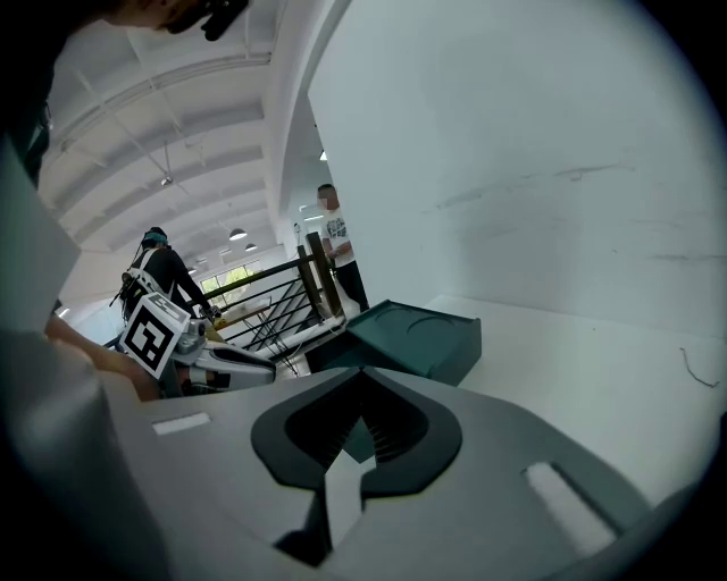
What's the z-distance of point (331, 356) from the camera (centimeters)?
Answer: 37.9 cm.
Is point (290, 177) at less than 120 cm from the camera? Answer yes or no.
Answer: no
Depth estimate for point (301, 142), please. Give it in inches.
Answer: I'd say 53.4 in.
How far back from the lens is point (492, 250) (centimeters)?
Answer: I'd estimate 36.5 cm.
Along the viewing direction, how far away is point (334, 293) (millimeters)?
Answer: Around 2127 mm.
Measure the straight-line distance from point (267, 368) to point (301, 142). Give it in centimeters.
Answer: Roughly 197.7 cm.
